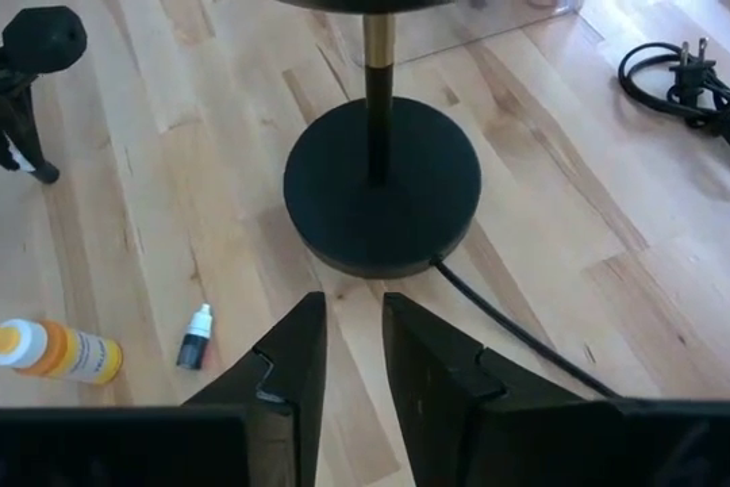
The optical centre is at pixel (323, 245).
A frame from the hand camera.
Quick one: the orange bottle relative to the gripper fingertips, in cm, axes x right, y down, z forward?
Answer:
(-17.9, 4.5, 15.1)
